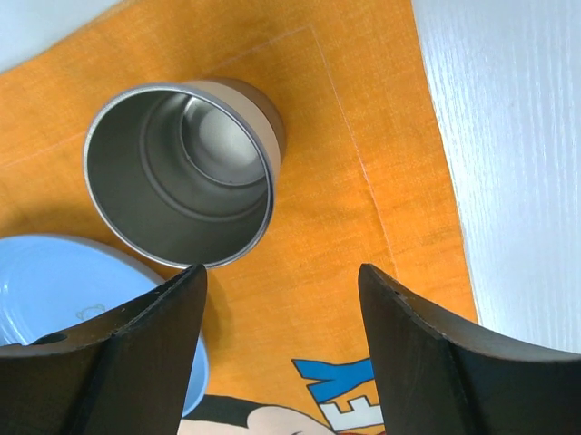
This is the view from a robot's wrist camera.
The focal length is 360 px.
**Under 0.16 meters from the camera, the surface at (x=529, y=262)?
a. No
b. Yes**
a

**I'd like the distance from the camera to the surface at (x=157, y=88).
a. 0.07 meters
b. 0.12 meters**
b

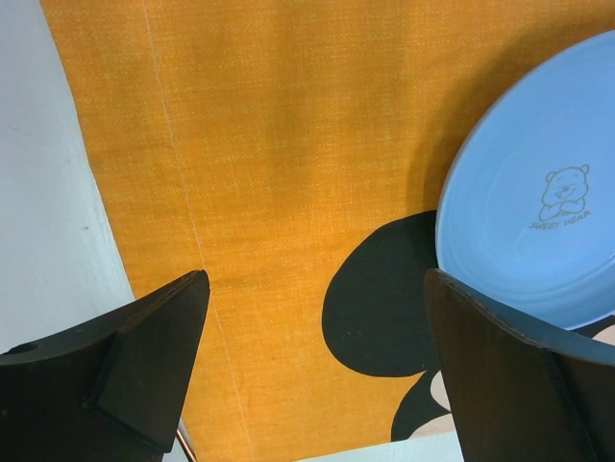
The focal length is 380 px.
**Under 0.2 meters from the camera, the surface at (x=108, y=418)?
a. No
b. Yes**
b

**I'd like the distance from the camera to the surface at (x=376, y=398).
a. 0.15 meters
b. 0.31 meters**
b

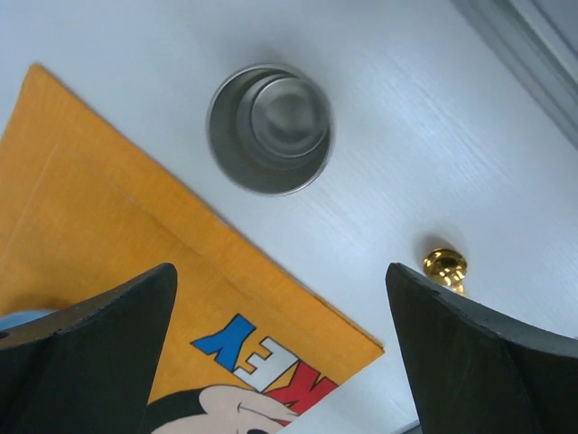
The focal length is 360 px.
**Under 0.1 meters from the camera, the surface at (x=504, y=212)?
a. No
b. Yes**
a

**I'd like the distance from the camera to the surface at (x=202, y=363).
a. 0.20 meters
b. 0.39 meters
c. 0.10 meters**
b

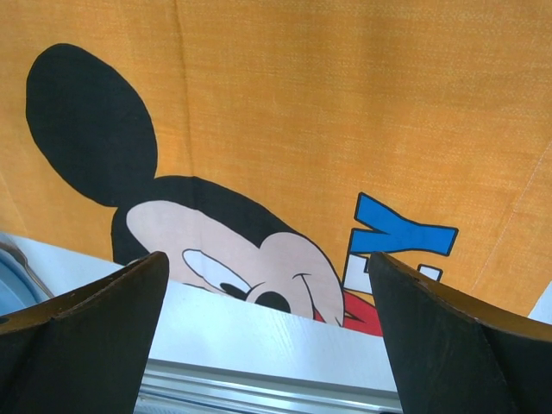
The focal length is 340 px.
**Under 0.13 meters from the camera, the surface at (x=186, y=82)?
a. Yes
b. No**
b

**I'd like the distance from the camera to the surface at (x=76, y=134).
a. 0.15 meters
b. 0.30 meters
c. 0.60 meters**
b

